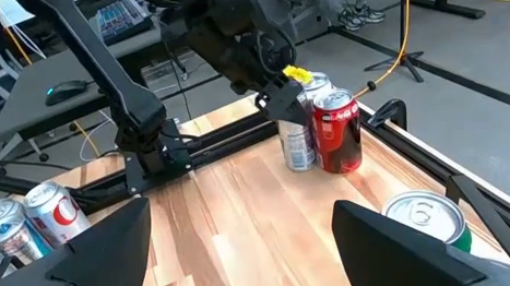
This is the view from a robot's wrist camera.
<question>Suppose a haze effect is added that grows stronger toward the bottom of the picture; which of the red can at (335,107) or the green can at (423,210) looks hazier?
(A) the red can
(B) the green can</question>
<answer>B</answer>
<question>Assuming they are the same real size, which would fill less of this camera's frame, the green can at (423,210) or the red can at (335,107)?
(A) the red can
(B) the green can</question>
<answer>A</answer>
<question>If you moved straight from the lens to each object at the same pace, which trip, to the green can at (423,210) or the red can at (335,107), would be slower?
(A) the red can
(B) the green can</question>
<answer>A</answer>
